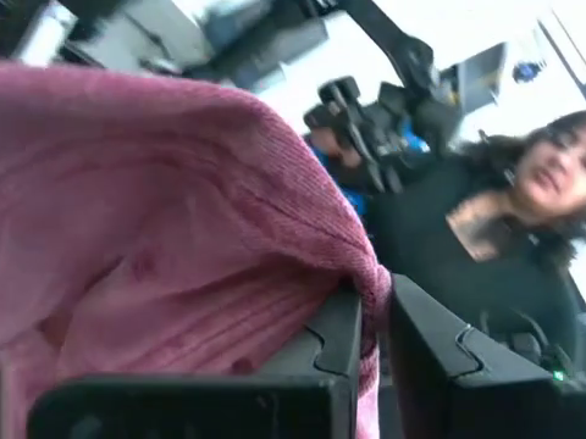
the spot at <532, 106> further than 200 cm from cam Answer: Yes.
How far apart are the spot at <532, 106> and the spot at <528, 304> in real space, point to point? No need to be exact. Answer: Roughly 319 cm.
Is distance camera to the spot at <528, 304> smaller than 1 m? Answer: Yes.
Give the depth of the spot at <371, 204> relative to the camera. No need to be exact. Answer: Roughly 81 cm.
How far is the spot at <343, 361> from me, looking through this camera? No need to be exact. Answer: Roughly 6 cm.
